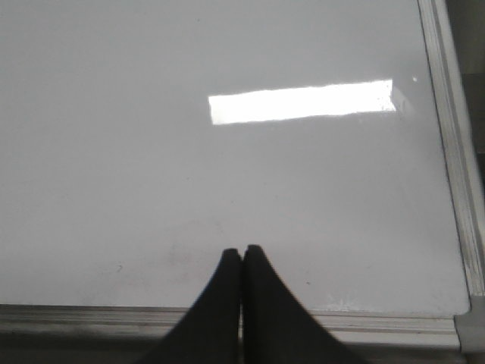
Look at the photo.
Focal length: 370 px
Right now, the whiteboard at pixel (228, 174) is 15.6cm from the gripper tips.
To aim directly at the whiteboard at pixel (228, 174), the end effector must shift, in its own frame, down.
